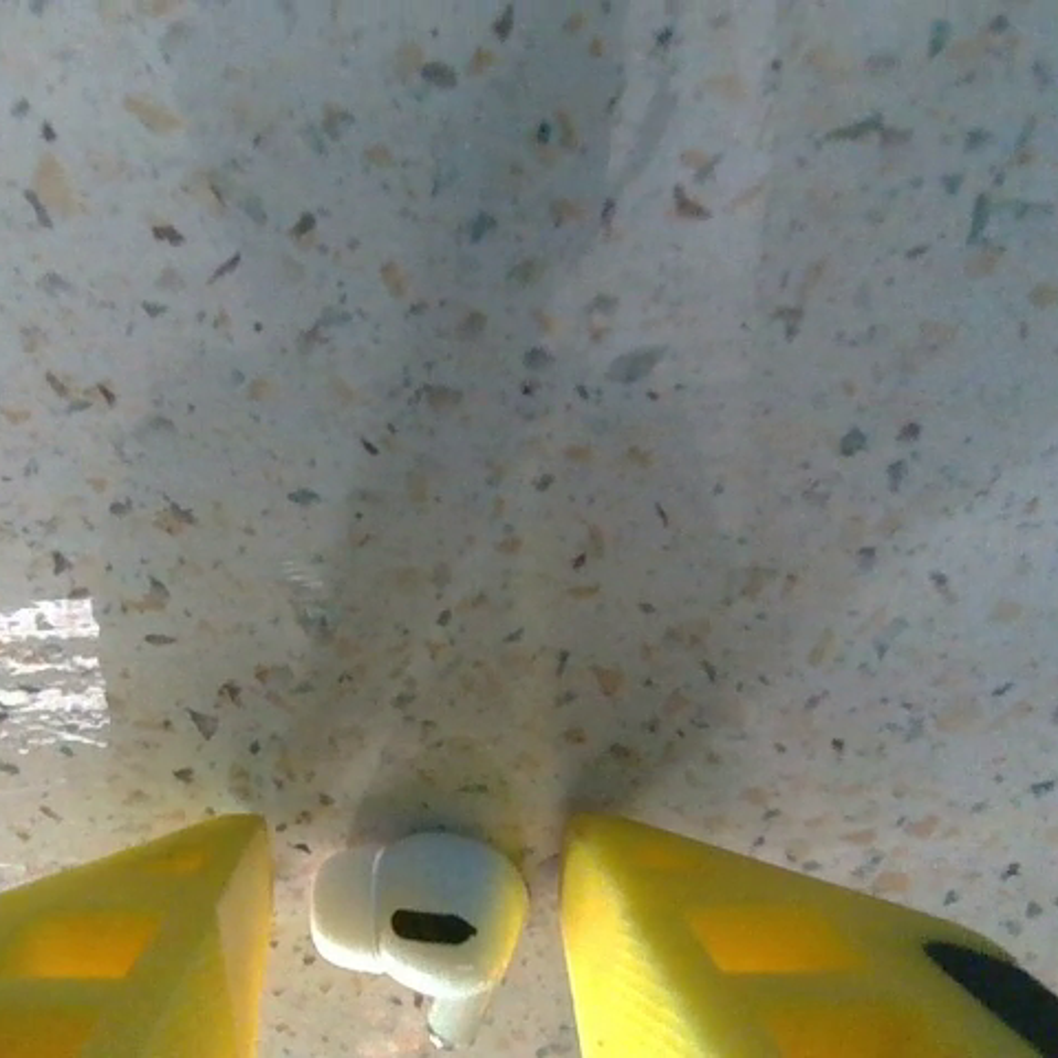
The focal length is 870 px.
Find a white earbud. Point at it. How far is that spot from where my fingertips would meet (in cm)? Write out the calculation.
Where the fingertips would meet: at (415, 858), depth ≈ 9.3 cm
White earbud: at (419, 904), depth ≈ 8.5 cm
Forward = object depth - fingertip depth = 8.5 - 9.3 = -0.8 cm
Right of the fingertips ≈ 0.0 cm
Down from the fingertips ≈ 0.2 cm
Straight-line distance = √(forward² + right² + down²) = √((-0.8)² + 0.0² + 0.2²) = 0.8 cm
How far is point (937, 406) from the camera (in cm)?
7.2
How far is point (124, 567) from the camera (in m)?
0.08
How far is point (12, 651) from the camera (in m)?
0.08
